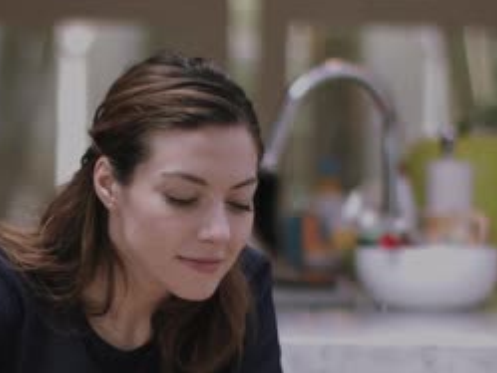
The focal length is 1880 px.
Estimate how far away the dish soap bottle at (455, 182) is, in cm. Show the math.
Edge pixels: (451, 134), (447, 243)
True size ≈ 22.4 cm
Size in the image = √((451 − 447)² + (243 − 134)²) = 109 px
Distance = focal length × true size / size in the image = 1880 × 22.4 / 109 = 386.3 cm
